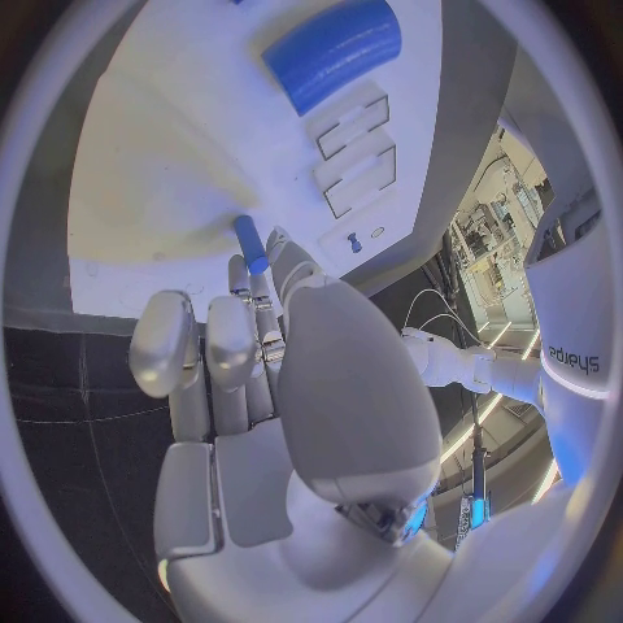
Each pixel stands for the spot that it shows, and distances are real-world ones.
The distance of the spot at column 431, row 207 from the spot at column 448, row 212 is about 0.103m.
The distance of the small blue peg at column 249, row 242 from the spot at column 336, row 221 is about 0.109m.
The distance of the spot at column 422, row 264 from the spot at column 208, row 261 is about 0.734m.
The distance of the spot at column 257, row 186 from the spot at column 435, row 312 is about 0.783m.
